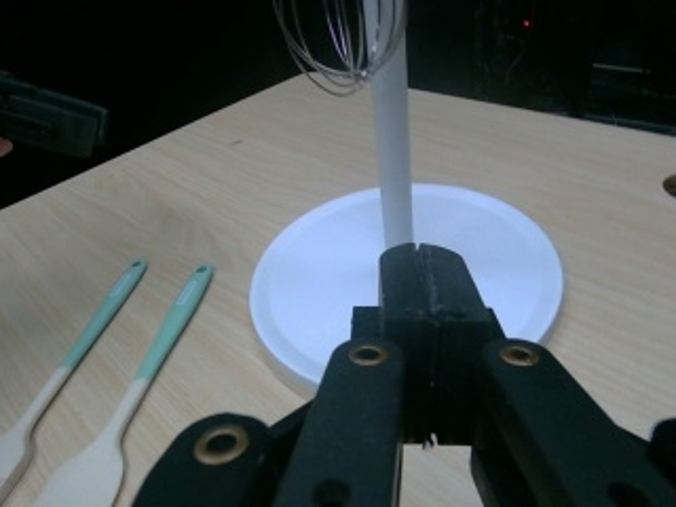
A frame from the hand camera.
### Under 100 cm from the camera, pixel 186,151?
yep

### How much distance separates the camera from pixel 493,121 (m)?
0.485 m

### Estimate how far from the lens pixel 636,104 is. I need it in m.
1.764 m

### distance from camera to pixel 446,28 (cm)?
151.5 cm

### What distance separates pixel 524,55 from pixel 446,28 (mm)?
537 mm

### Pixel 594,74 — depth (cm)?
195.9 cm

